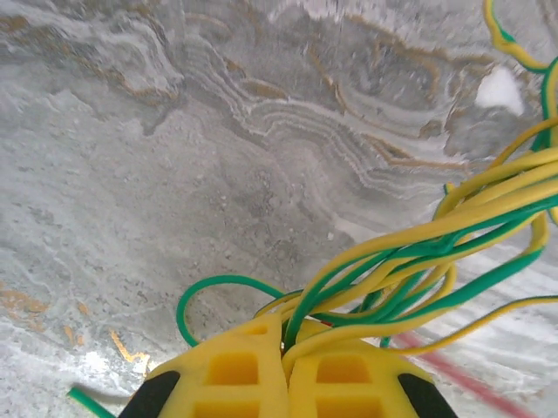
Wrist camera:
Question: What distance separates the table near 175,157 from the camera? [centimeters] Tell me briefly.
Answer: Seen from the camera, the table near 175,157 lies at a depth of 11.6 cm.

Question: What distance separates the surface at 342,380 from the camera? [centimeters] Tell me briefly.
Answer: Seen from the camera, the surface at 342,380 lies at a depth of 7.2 cm.

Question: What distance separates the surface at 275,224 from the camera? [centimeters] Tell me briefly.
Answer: Seen from the camera, the surface at 275,224 lies at a depth of 12.2 cm.

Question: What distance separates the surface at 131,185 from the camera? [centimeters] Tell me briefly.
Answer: Seen from the camera, the surface at 131,185 lies at a depth of 11.4 cm.

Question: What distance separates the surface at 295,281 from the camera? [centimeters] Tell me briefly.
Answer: Seen from the camera, the surface at 295,281 lies at a depth of 12.4 cm.

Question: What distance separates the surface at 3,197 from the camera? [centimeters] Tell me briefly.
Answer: Seen from the camera, the surface at 3,197 lies at a depth of 10.8 cm.

